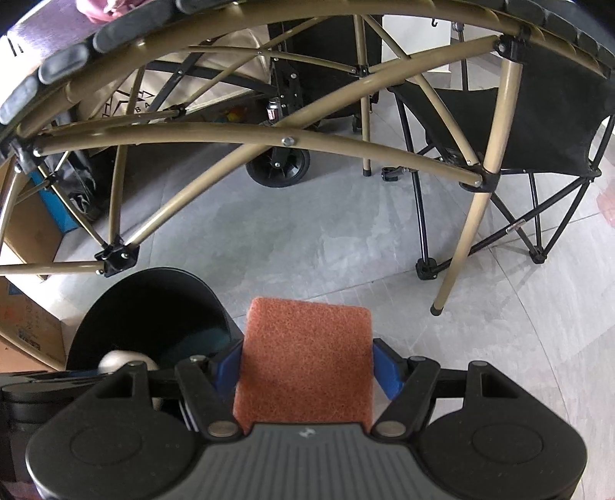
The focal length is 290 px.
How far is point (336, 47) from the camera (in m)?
0.564
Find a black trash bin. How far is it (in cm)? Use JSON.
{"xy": [161, 313], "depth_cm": 33.0}
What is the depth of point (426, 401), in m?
0.068
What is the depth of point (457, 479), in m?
0.037
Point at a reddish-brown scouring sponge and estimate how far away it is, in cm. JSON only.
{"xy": [306, 358], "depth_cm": 12.7}
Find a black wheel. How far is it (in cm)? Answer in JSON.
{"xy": [270, 176], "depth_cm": 71.1}
